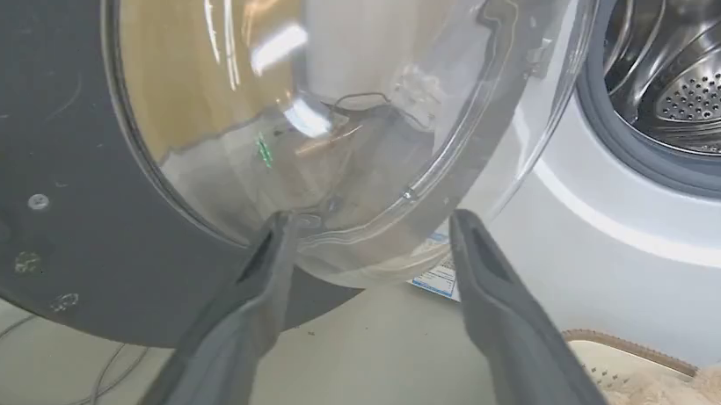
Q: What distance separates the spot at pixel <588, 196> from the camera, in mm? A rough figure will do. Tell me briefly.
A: Looks like 525 mm.
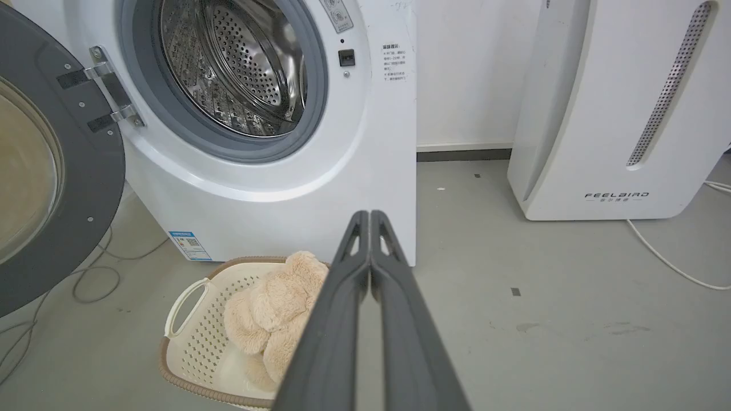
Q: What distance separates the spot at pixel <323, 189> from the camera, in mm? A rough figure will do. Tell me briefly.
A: Looks like 537 mm.
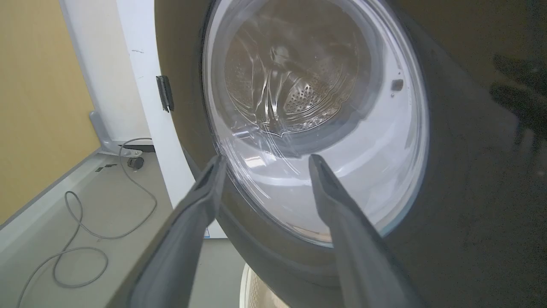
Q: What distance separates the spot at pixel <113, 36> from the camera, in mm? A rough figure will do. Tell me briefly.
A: Looks like 791 mm.
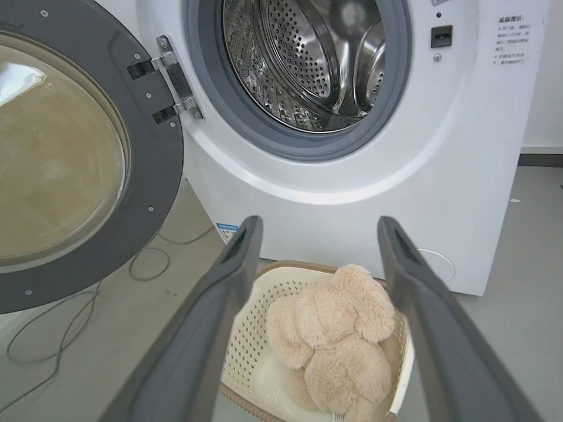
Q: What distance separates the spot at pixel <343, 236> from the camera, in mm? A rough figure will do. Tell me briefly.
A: Looks like 563 mm.
